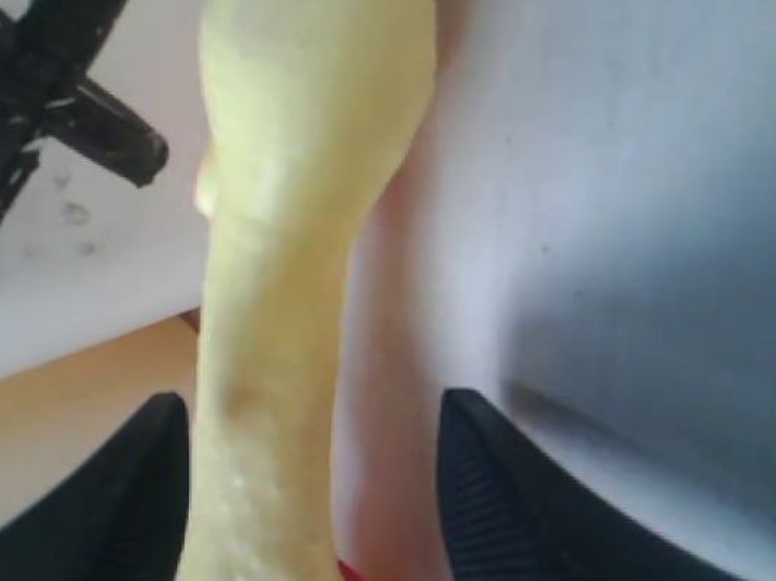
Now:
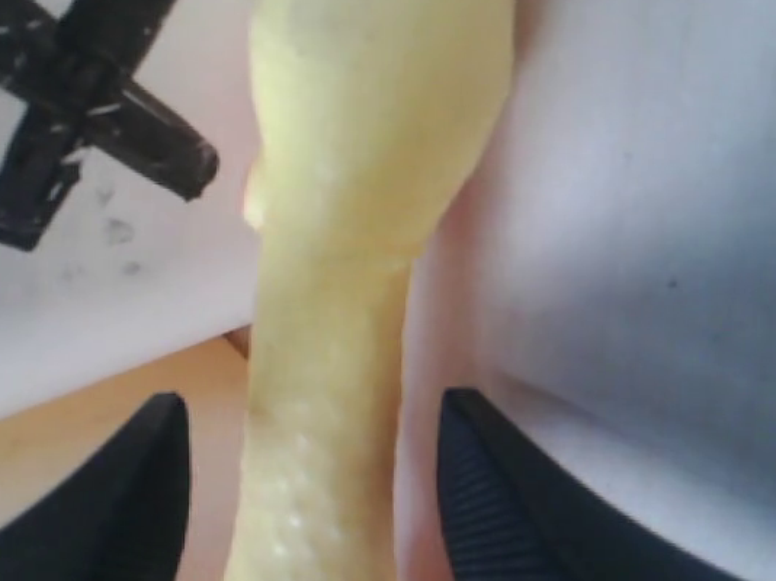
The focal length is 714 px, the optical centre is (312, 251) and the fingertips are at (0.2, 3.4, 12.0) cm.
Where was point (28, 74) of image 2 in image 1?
out of view
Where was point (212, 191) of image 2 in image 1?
[163, 178]
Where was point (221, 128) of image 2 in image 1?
[170, 120]
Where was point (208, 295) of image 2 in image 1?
[161, 276]
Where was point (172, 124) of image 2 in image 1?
[123, 116]
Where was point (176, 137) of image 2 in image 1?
[128, 128]
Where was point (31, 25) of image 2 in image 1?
out of view
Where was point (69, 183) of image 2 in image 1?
[28, 170]
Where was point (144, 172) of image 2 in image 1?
[98, 160]
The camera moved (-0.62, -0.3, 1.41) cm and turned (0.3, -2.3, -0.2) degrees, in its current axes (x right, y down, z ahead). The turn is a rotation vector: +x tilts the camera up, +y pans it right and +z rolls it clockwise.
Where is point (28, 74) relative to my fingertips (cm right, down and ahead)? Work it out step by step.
Same point in image 1: out of view, so can't triangulate
Estimated depth ≈ 11.0 cm
Right of the camera = (x - centre x) · depth / focal length = (28 - 312) · 11.0 / 714 = -4.4 cm
Down from the camera = (y - centre y) · depth / focal length = (74 - 251) · 11.0 / 714 = -2.7 cm
Offset = (right, down, depth) - fingertips = (-4.4, -2.7, 11.0) - (0.2, 3.4, 12.0) = (-4.6, -6.1, -1.0) cm
Between the fingers? no
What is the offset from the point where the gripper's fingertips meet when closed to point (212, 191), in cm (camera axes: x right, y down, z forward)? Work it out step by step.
Same point in image 1: (163, 178)
Lens distortion: small
Without the rotation = (163, 178) rotated by (-0.3, 2.3, 0.2) degrees = (193, 182)
Parallax in x = 193 - 212 = -19 px
Pixels from centre = 193 - 312 = -119 px
Depth = (focal length · move right - pixels from centre · move ahead) / parallax = (714 · (-0.62) - (-119) · 1.41) / (-19) = (-442.68 - (-167.79)) / (-19) = -274.89 / (-19) = 14.5 cm
Right of the camera = (x - centre x) · depth / focal length = (212 - 312) · 14.5 / 714 = -2.0 cm
Down from the camera = (y - centre y) · depth / focal length = (191 - 251) · 14.5 / 714 = -1.2 cm
Offset = (right, down, depth) - fingertips = (-2.0, -1.2, 14.5) - (0.2, 3.4, 12.0) = (-2.2, -4.6, 2.5) cm
Between the fingers? no
